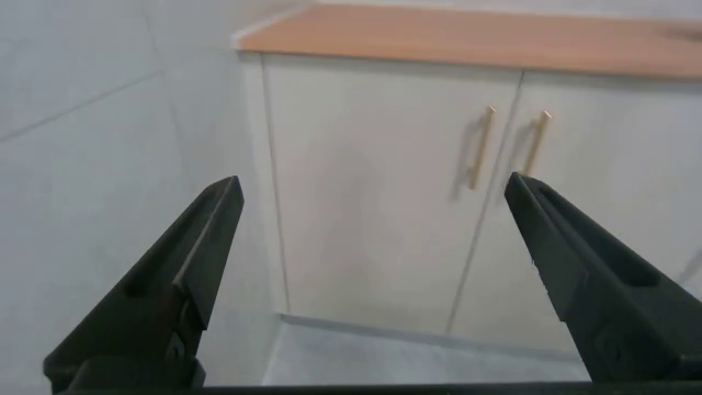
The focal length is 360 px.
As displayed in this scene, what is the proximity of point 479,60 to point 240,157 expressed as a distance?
1.375ft

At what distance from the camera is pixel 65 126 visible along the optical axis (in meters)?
0.29

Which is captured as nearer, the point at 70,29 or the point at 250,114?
the point at 70,29

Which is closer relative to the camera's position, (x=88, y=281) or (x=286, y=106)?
(x=88, y=281)

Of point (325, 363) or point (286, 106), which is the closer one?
point (286, 106)

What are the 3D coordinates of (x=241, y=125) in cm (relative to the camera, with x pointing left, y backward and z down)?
(18.1, -61.7, -13.1)

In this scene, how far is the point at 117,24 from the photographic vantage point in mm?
337

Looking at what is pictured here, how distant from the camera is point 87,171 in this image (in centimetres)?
32.1

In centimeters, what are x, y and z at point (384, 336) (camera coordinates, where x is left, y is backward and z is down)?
(-10.6, -100.5, 38.0)

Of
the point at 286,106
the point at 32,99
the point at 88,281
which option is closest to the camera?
the point at 32,99

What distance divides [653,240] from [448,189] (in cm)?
41.2

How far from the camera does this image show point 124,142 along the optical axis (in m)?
0.36

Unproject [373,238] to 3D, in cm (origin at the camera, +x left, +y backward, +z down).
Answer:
(-5.6, -75.7, 7.9)

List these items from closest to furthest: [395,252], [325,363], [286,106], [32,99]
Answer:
1. [32,99]
2. [286,106]
3. [395,252]
4. [325,363]

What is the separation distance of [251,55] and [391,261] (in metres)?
0.49

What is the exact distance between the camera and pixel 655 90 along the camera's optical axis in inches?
20.71

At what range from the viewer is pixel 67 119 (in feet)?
0.97

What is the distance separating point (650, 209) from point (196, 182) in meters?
0.78

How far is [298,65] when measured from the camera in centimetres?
58.3

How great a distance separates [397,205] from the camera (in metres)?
0.70

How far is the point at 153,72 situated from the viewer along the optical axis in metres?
0.39

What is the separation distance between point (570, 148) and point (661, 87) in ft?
0.47

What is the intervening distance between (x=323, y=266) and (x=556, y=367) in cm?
70.5
